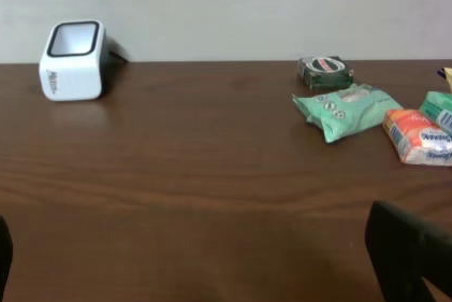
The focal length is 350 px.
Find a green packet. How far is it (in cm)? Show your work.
Pixel: (349, 110)
Edges: (307, 120), (396, 102)
Apparent span = sqrt((396 - 307)**2 + (120 - 102)**2) = 91 px
Physical span ~ 10.9 cm
Depth = focal length * physical span / apparent span = 350 * 10.9 / 91 = 41.9 cm
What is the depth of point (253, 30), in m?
0.581
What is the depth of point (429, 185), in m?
0.331
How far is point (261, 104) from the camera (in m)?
0.480
